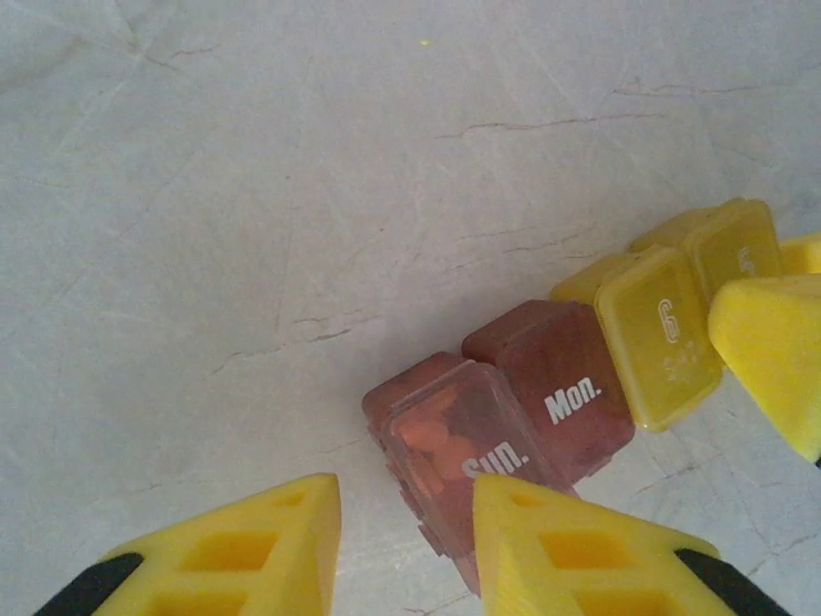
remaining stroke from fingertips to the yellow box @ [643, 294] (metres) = 0.039
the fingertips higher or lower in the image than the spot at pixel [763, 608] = higher
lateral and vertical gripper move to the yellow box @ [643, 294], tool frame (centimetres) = right by 5.5 / up by 2.4
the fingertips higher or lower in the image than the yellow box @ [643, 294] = lower
